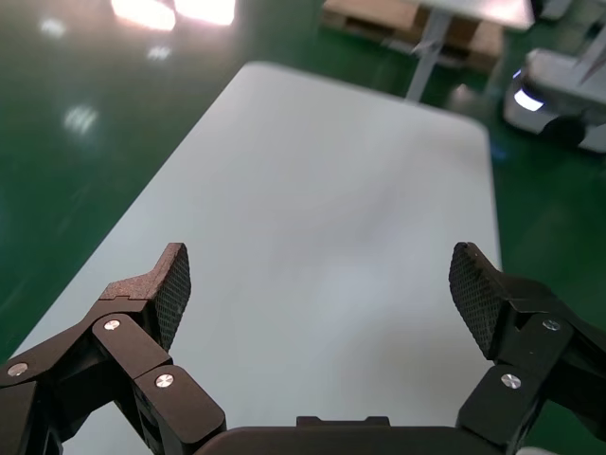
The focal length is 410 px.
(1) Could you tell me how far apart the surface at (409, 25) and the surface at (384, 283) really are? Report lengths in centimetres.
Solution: 220.7
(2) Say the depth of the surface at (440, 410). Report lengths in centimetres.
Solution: 51.2
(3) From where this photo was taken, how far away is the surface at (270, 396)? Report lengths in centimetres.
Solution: 46.8
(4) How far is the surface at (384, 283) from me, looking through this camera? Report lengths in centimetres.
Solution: 61.1
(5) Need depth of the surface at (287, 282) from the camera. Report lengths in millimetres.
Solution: 570
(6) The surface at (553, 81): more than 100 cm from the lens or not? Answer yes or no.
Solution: yes
